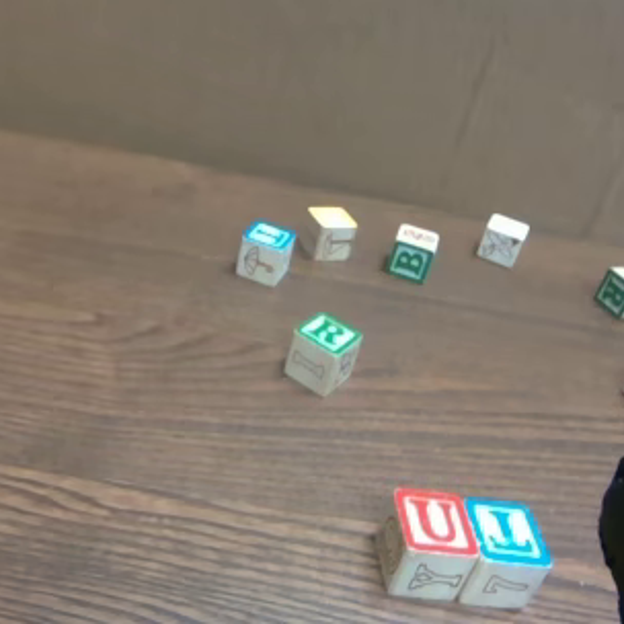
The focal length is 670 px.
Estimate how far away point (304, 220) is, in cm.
55.6
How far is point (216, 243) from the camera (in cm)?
50.1
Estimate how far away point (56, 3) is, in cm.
57.4
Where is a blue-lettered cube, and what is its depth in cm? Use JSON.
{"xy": [265, 241], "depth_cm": 45.0}
